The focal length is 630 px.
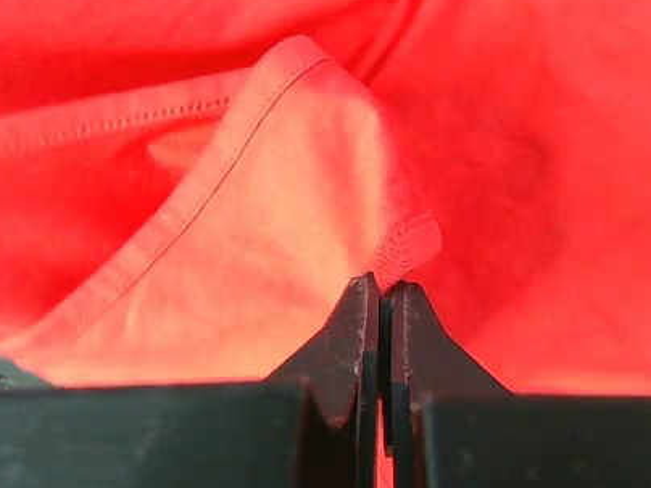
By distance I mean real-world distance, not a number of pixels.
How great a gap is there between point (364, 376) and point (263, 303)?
0.112 m

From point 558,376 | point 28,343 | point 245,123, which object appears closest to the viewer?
point 245,123

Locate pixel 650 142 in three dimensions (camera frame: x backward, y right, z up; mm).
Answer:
(-229, 125, 39)

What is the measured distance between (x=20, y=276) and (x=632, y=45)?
0.233 m

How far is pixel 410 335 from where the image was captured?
10.4 cm

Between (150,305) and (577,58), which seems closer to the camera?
(150,305)

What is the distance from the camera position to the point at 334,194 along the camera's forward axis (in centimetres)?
16.6

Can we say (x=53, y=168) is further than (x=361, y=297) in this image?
Yes

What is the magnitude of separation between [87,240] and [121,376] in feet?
0.156

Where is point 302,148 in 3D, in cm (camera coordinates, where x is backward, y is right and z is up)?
(-17.5, -0.6, 2.6)

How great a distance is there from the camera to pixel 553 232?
25.3cm

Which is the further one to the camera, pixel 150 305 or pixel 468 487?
pixel 150 305

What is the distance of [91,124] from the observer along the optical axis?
0.224 metres

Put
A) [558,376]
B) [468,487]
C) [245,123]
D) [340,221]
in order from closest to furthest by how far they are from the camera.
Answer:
[468,487], [340,221], [245,123], [558,376]

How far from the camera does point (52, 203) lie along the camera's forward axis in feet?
0.729

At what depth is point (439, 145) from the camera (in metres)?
0.272

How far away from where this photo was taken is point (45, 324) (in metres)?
0.212

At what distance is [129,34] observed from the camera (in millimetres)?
253

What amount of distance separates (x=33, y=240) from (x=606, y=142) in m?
0.211

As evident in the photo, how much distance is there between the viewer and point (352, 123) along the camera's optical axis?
0.165 m

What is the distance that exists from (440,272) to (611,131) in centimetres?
9.6

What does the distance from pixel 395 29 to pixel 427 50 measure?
0.016 meters

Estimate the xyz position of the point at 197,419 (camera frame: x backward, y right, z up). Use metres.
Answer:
(-0.035, -0.007, -0.009)
